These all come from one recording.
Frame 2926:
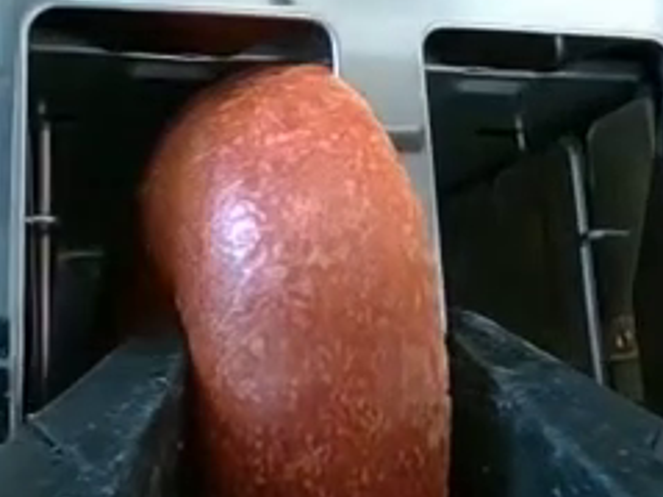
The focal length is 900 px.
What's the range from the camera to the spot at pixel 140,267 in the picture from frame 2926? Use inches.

roughly 4.1 inches

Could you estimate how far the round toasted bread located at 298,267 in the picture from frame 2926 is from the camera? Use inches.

roughly 3.5 inches

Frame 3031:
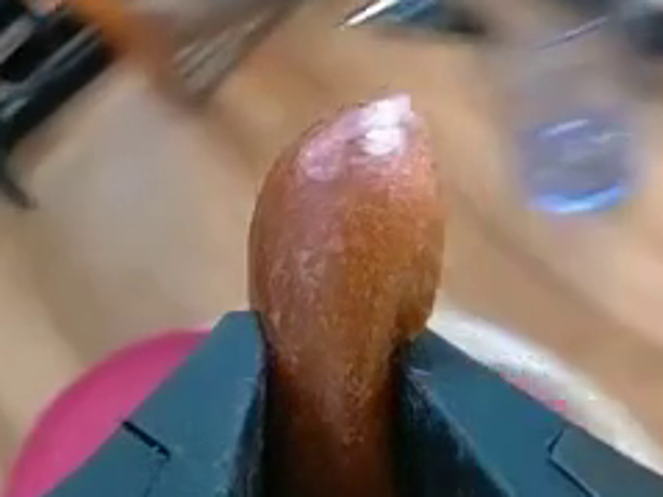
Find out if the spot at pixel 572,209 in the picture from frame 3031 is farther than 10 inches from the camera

yes

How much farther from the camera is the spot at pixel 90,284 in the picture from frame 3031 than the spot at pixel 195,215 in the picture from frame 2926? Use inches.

17.9 inches

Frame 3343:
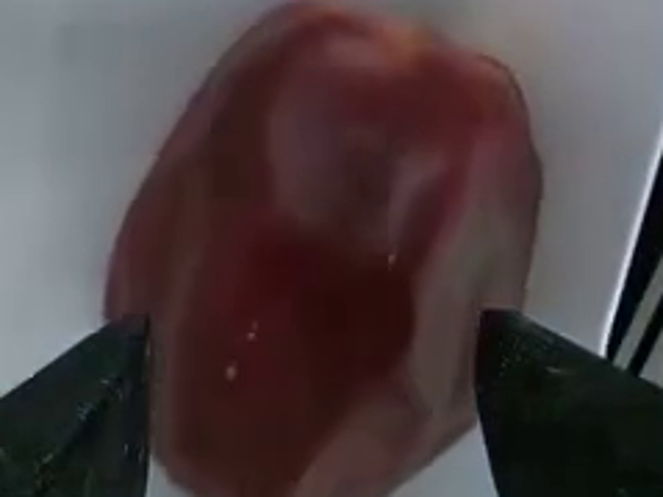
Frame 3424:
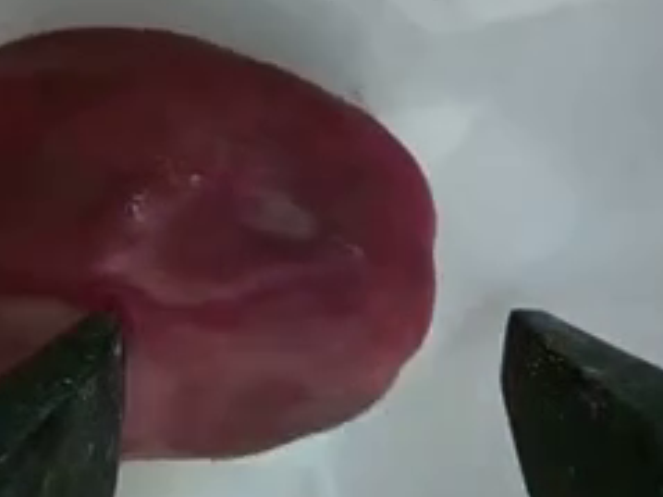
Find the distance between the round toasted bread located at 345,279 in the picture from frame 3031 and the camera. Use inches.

roughly 3.7 inches

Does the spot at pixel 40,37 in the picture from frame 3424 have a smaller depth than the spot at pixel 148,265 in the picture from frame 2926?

no

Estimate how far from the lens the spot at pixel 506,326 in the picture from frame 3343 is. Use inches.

roughly 4.3 inches

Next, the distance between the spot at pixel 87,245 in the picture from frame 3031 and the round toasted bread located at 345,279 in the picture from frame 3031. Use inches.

roughly 19.5 inches

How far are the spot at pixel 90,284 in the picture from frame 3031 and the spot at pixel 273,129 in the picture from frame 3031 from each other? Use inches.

roughly 5.8 inches

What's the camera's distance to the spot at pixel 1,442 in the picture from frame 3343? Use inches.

roughly 2.8 inches

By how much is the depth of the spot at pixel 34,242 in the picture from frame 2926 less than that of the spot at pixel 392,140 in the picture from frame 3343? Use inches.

0.9 inches

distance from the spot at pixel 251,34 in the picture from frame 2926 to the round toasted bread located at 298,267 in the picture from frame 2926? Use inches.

roughly 1.3 inches

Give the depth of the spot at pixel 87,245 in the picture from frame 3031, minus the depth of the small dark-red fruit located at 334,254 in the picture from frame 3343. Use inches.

17.4 inches

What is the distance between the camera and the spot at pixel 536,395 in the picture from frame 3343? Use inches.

roughly 3.8 inches

